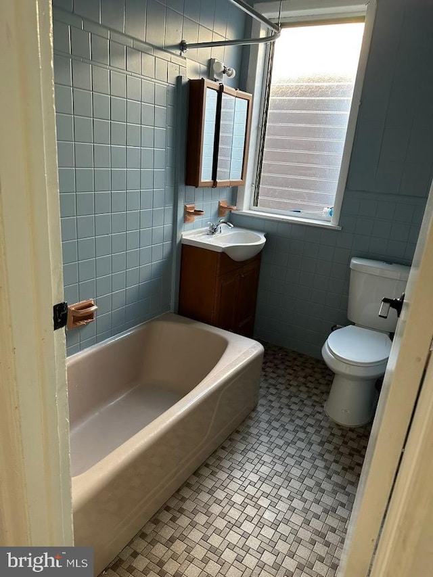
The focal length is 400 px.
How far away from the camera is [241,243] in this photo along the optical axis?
294 cm

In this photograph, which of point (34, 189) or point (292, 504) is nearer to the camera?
point (34, 189)

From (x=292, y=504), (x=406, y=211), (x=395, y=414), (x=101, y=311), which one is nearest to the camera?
(x=395, y=414)

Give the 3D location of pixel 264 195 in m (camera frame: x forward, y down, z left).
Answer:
(3.19, -0.74, -0.38)

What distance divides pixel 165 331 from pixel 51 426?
1592mm

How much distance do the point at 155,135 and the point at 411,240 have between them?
67.4 inches

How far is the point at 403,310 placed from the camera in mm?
846

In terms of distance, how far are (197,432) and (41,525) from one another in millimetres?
942

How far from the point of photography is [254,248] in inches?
104

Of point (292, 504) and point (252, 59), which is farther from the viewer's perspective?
point (252, 59)

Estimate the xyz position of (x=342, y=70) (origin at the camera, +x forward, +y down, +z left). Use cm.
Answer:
(269, -148, -85)

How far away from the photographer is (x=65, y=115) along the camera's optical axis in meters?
1.70

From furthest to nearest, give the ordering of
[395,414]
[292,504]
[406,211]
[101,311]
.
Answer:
1. [406,211]
2. [101,311]
3. [292,504]
4. [395,414]

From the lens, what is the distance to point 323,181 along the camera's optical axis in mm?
2906

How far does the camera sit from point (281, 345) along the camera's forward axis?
3.23 m

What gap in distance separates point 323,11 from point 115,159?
177 centimetres

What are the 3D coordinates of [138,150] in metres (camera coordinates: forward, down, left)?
(2.12, -0.74, 0.42)

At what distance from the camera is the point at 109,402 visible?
2260mm

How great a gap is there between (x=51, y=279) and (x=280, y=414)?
1911 millimetres

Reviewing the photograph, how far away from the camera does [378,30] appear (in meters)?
2.39

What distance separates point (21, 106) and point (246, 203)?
8.44ft

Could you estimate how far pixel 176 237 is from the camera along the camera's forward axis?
8.45ft
